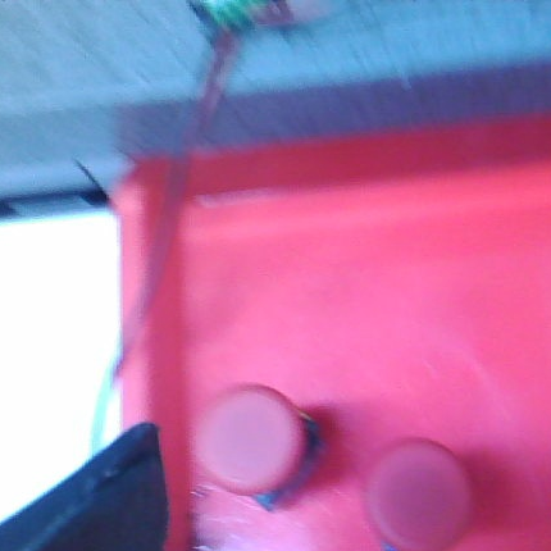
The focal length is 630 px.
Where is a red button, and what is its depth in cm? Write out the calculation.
Position in the image: (418, 490)
Opposite edges: (367, 497), (472, 497)
Size in pixels = 472 - 367 = 105 px
Real size ≈ 3.5 cm
Distance from the camera = focal length * real size / size in pixels = 630 * 3.5 / 105 = 21.0 cm
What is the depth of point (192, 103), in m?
0.251
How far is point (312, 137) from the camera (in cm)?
28.0
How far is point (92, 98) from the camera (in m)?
0.245
